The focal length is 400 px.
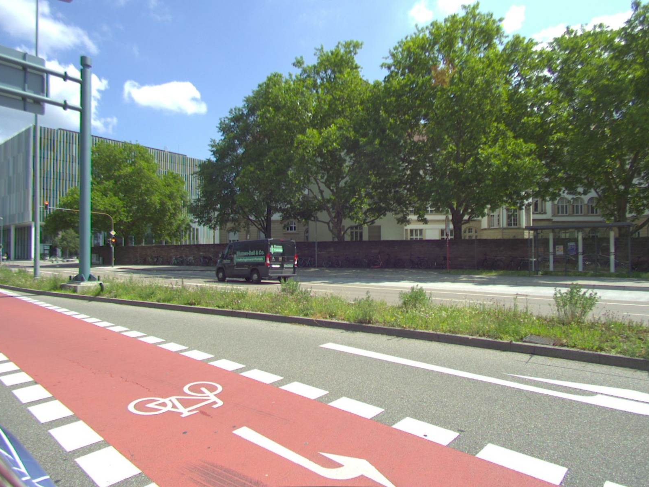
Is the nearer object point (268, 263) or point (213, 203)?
point (268, 263)

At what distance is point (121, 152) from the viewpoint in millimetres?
52660

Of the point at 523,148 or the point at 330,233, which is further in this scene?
the point at 330,233

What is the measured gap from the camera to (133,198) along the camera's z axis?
51.3 metres

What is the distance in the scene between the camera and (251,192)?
31.3 meters

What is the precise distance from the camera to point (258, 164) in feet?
105

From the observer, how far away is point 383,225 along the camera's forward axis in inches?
1745

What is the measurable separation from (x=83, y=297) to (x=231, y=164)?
25931mm

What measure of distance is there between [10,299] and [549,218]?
6182 cm

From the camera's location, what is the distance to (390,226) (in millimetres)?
44226

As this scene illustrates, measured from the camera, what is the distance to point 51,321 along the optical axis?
8.48m

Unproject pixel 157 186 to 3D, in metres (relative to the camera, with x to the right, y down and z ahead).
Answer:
(-20.71, -6.87, 50.56)

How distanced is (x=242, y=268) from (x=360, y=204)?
2286 cm

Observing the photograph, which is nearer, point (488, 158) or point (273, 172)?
point (488, 158)

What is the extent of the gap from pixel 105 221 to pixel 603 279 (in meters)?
49.8

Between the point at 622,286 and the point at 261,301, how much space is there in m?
14.6

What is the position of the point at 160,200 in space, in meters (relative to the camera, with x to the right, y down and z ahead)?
(-22.42, -5.73, 55.73)

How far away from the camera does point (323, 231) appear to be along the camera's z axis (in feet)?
147

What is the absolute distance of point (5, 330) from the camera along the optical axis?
296 inches

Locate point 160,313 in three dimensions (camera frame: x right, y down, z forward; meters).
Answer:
(-3.67, 1.52, 9.11)

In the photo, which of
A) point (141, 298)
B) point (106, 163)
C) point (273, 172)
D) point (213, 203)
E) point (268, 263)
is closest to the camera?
point (141, 298)

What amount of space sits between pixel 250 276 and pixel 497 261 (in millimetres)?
18117

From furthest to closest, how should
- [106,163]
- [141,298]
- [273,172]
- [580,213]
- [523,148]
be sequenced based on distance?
[580,213] → [106,163] → [273,172] → [523,148] → [141,298]
